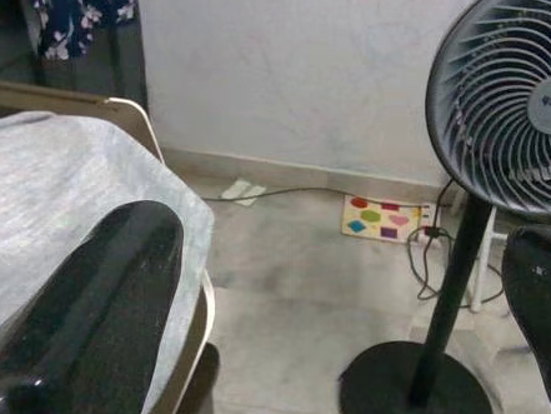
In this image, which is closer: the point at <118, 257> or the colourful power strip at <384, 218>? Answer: point at <118, 257>
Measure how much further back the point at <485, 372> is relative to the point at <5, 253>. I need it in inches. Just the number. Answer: 30
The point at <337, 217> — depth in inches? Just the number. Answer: 53
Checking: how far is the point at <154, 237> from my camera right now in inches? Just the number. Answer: 3
